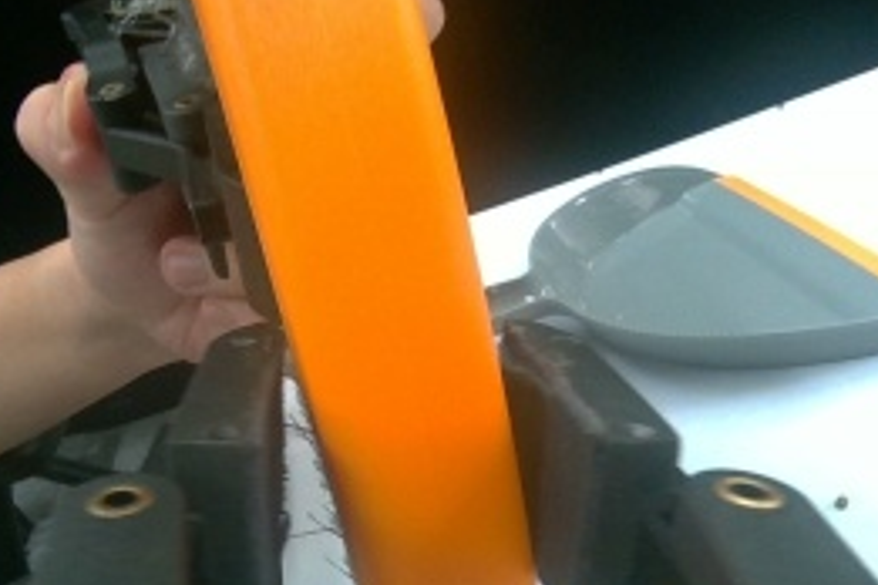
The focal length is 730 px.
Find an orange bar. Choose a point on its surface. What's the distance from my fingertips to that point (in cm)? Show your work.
Where the fingertips would meet: at (396, 432), depth ≈ 11.2 cm
Orange bar: at (317, 48), depth ≈ 7.4 cm
Ahead = object depth - fingertip depth = 7.4 - 11.2 = -3.8 cm
Right of the fingertips ≈ -1.1 cm
Down from the fingertips ≈ -4.1 cm
Straight-line distance = sqrt(ahead^2 + right^2 + down^2) = sqrt((-3.8)^2 + (-1.1)^2 + (-4.1)^2) = 5.7 cm
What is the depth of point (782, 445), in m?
0.279
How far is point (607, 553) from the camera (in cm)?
7.9
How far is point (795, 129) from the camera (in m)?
0.451
